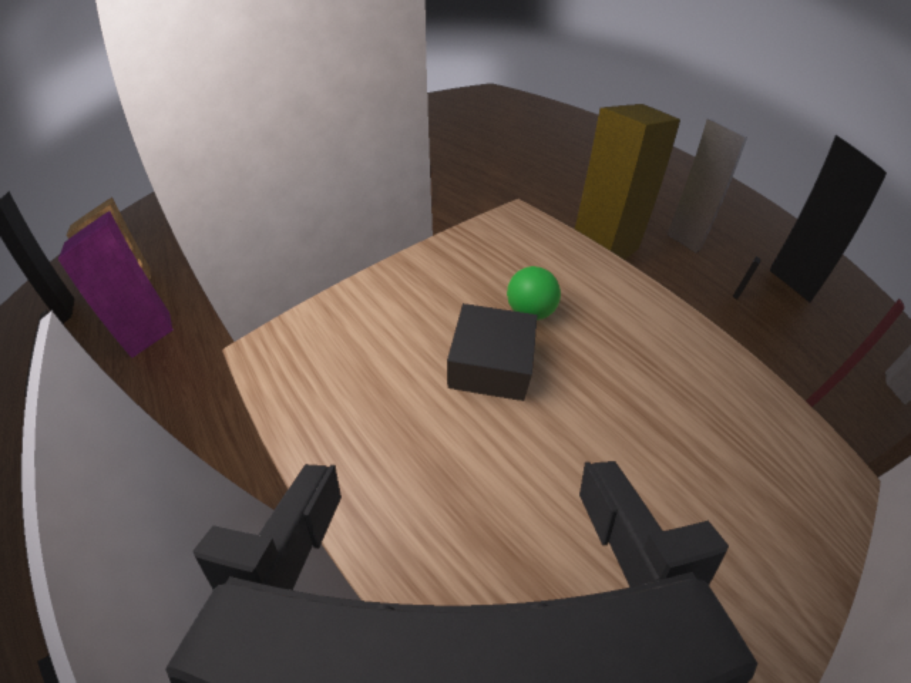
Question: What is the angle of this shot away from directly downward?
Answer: 40°

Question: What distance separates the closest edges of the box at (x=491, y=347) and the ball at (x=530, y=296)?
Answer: 0.02 m

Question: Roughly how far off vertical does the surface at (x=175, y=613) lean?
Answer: 0°

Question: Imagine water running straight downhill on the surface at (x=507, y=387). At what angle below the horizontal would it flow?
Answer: 90°

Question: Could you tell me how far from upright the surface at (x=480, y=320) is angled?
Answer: 90°

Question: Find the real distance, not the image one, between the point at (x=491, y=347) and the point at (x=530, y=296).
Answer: 0.09 m

